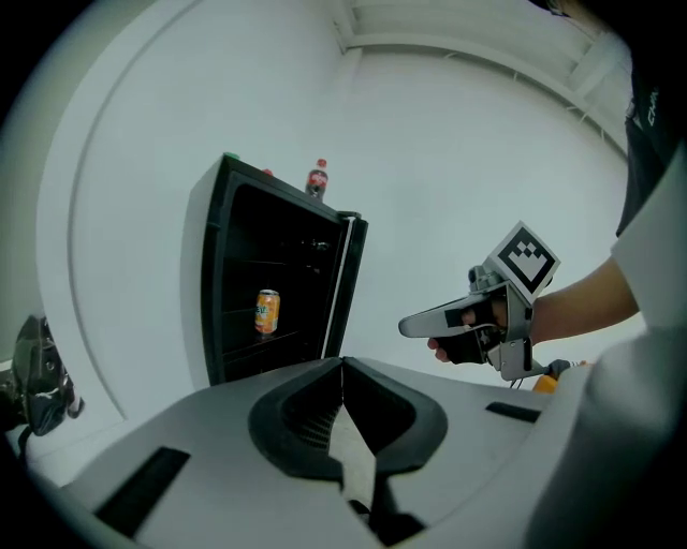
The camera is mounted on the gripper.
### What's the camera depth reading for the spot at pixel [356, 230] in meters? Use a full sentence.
The distance between the lens and the spot at pixel [356, 230] is 0.485 m.

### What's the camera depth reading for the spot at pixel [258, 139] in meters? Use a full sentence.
The distance between the lens and the spot at pixel [258, 139] is 0.456 m.

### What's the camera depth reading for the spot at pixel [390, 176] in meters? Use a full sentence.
The distance between the lens and the spot at pixel [390, 176] is 0.755 m.

